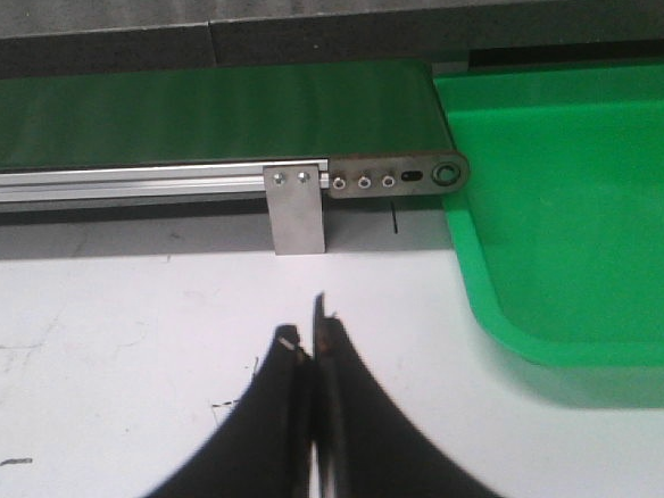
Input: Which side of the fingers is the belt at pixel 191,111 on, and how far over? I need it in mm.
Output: 82 mm left
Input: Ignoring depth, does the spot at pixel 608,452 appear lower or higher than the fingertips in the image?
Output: lower
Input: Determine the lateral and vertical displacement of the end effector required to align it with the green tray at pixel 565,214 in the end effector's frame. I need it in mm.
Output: 173 mm right, 63 mm down
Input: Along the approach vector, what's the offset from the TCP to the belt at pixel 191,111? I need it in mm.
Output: 296 mm
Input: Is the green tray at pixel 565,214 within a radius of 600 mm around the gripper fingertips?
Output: yes
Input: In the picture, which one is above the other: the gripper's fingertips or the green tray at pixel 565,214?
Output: the green tray at pixel 565,214
